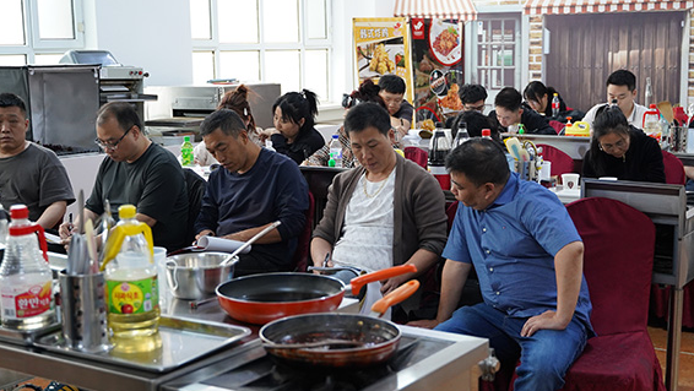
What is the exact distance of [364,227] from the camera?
3767 mm

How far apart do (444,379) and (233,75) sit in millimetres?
8181

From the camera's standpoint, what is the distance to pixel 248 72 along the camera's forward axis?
9.95m

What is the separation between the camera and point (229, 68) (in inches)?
383

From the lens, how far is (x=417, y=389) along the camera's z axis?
180 cm

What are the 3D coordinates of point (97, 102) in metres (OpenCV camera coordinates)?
(-1.80, -0.67, 6.46)

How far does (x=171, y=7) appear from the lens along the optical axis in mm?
8175

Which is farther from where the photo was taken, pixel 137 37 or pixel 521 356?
pixel 137 37

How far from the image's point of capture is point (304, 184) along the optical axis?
4009mm

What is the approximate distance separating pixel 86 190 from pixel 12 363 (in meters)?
4.40

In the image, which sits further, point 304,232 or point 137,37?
point 137,37

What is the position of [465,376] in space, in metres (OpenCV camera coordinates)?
(0.27, 0.41, 2.00)

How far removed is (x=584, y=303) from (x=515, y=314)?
0.85ft

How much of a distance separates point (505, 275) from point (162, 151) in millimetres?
1855

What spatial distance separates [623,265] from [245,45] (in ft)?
23.1

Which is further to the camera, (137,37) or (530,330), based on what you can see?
(137,37)

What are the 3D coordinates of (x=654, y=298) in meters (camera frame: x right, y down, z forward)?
(1.76, 0.59, 5.02)

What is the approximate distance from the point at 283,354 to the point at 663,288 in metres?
3.69

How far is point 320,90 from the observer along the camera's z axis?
10.9 meters

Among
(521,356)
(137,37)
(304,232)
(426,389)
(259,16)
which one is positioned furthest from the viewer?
(259,16)

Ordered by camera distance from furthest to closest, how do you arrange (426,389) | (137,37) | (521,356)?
(137,37), (521,356), (426,389)

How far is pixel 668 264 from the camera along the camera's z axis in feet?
11.3

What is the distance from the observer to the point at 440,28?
8720 mm
